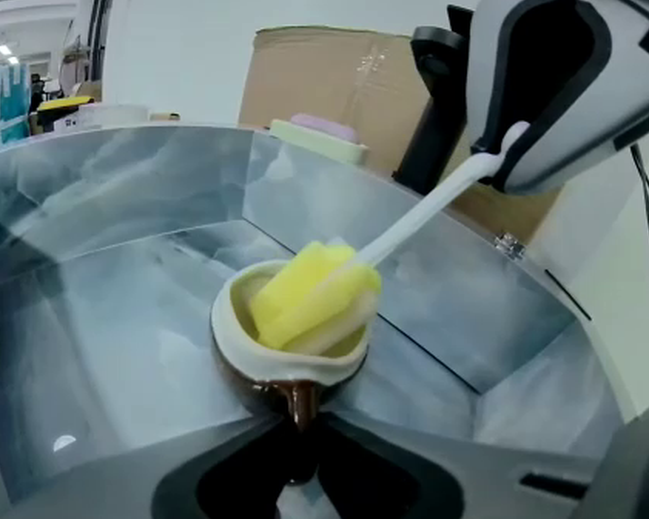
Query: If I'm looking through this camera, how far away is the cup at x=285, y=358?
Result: 10.2 centimetres
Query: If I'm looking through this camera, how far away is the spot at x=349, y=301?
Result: 11.9 centimetres
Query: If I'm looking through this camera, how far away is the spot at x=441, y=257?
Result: 20.8 centimetres
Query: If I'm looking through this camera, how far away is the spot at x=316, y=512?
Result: 8.5 centimetres
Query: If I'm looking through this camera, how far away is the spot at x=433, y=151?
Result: 23.0 centimetres
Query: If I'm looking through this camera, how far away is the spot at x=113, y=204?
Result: 18.7 centimetres
